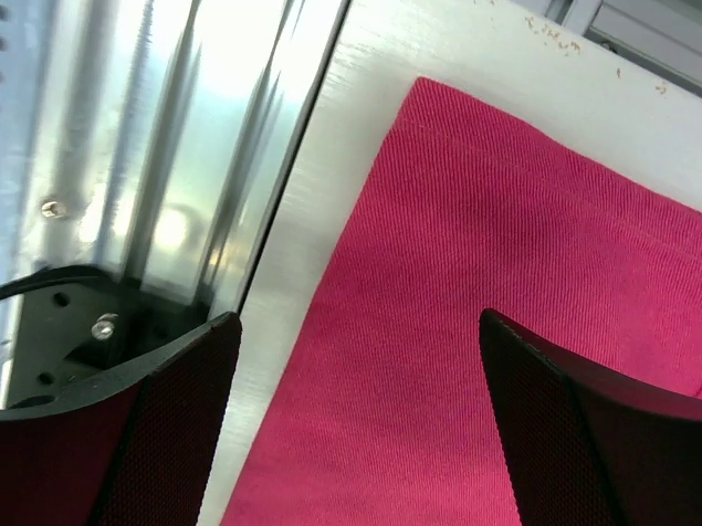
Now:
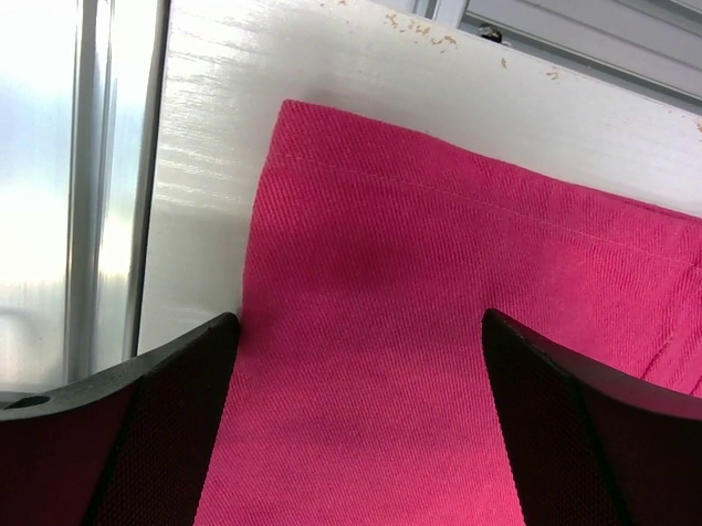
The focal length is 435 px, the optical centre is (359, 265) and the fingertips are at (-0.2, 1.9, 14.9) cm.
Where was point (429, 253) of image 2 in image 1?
[514, 228]
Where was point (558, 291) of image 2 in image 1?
[624, 289]
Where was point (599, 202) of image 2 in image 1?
[676, 213]
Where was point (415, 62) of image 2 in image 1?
[540, 61]
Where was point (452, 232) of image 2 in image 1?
[537, 213]
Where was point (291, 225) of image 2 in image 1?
[402, 182]
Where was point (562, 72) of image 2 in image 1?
[670, 88]
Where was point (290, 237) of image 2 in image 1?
[400, 191]
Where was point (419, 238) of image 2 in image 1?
[507, 212]
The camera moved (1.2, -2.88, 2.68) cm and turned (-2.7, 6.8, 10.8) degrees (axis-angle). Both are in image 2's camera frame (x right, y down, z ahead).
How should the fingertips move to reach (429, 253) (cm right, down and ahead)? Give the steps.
In image 1: (514, 228)
Lens distortion: small
Without the rotation = (514, 228) rotated by (2.7, -6.8, -10.8) degrees = (448, 186)
Disparity in y = 186 - 253 = -67 px
Pixels from centre = 186 - 265 = -79 px
Depth = (focal length · move down - pixels from centre · move ahead) / disparity = (435 · (-2.88) - (-79) · 2.68) / (-67) = (-1252.8 - (-211.72)) / (-67) = -1041.08 / (-67) = 15.5 cm
Right of the camera = (x - centre x) · depth / focal length = (429 - 359) · 15.5 / 435 = 2.5 cm
Down from the camera = (y - centre y) · depth / focal length = (253 - 265) · 15.5 / 435 = -0.4 cm
From the fingertips = (right, down, depth) - fingertips = (2.5, -0.4, 15.5) - (-0.2, 1.9, 14.9) = (2.7, -2.3, 0.6) cm
Between the fingers? no
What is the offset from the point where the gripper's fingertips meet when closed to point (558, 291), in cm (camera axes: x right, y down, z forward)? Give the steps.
In image 1: (624, 289)
Lens distortion: small
Without the rotation = (624, 289) rotated by (2.7, -6.8, -10.8) degrees = (556, 225)
Disparity in y = 225 - 291 = -66 px
Pixels from centre = 225 - 265 = -40 px
Depth = (focal length · move down - pixels from centre · move ahead) / disparity = (435 · (-2.88) - (-40) · 2.68) / (-66) = (-1252.8 - (-107.2)) / (-66) = -1145.6 / (-66) = 17.4 cm
Right of the camera = (x - centre x) · depth / focal length = (558 - 359) · 17.4 / 435 = 8.0 cm
Down from the camera = (y - centre y) · depth / focal length = (291 - 265) · 17.4 / 435 = 1.0 cm
From the fingertips = (right, down, depth) - fingertips = (8.0, 1.0, 17.4) - (-0.2, 1.9, 14.9) = (8.2, -0.9, 2.5) cm
Between the fingers? no
